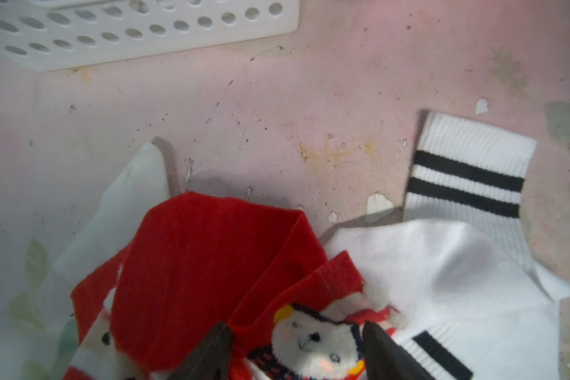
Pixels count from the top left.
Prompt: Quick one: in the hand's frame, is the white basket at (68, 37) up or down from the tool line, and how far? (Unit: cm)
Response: 11.3 centimeters up.

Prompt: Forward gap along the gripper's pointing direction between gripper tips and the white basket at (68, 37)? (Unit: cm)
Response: 9.0 centimeters.

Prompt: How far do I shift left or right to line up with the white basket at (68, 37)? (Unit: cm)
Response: 13.3 centimeters to the left.

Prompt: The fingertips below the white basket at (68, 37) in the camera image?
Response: Yes.

